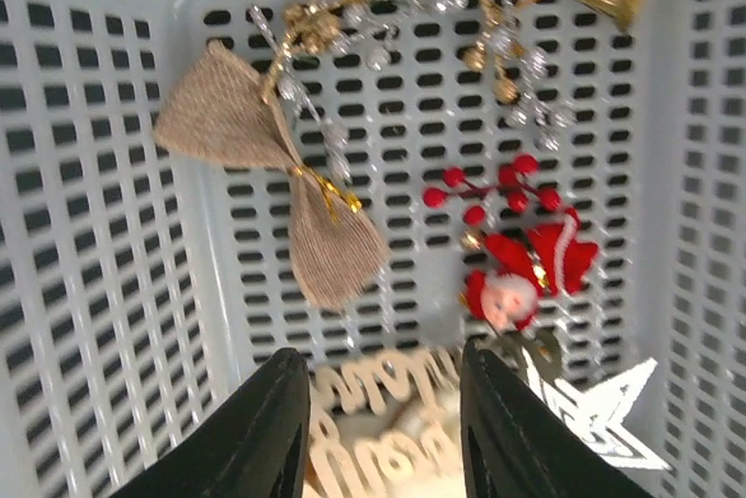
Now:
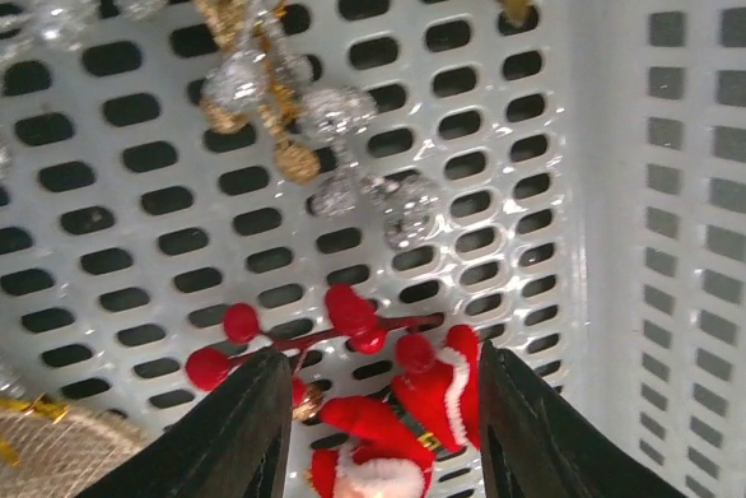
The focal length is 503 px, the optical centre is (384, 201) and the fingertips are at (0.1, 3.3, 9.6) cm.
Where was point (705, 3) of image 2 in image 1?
[721, 36]
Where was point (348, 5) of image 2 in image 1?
[538, 22]
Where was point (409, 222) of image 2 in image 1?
[549, 140]
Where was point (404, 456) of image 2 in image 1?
[526, 276]
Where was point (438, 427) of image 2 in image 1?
[548, 265]
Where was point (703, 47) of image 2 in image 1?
[719, 58]
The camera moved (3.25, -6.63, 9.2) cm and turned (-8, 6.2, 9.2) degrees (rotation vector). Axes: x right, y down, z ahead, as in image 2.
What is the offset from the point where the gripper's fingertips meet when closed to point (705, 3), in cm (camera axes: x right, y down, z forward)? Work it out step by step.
Match in image 1: (721, 36)
Lens distortion: small
Corrected for the turn = (721, 36) rotated by (8, -6.2, -9.2) degrees = (630, -81)
Parallax in y = -81 - 3 = -84 px
Pixels from centre = -81 - 201 = -282 px
Depth = (focal length * move down - pixels from centre * move ahead) / parallax = (503 * (-6.63) - (-282) * 9.2) / (-84) = (-3334.89 - (-2594.4)) / (-84) = -740.49 / (-84) = 8.8 cm
Right of the camera = (x - centre x) * depth / focal length = (705 - 384) * 8.8 / 503 = 5.6 cm
Down from the camera = (y - centre y) * depth / focal length = (3 - 201) * 8.8 / 503 = -3.5 cm
Offset = (right, down, depth) - fingertips = (5.6, -3.5, 8.8) - (0.1, 3.3, 9.6) = (5.5, -6.8, -0.8) cm
Between the fingers? no
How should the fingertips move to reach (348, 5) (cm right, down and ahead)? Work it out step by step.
Match in image 1: (538, 22)
Lens distortion: small
Corrected for the turn = (538, 22) rotated by (8, -6.2, -9.2) degrees = (451, -75)
Parallax in x = 451 - 348 = 103 px
Pixels from centre = 451 - 384 = 67 px
Depth = (focal length * move right - pixels from centre * move ahead) / parallax = (503 * 3.25 - 67 * 9.2) / 103 = (1634.75 - 616.4) / 103 = 1018.35 / 103 = 9.9 cm
Right of the camera = (x - centre x) * depth / focal length = (348 - 384) * 9.9 / 503 = -0.7 cm
Down from the camera = (y - centre y) * depth / focal length = (5 - 201) * 9.9 / 503 = -3.9 cm
Offset = (right, down, depth) - fingertips = (-0.7, -3.9, 9.9) - (0.1, 3.3, 9.6) = (-0.8, -7.2, 0.3) cm
Between the fingers? no
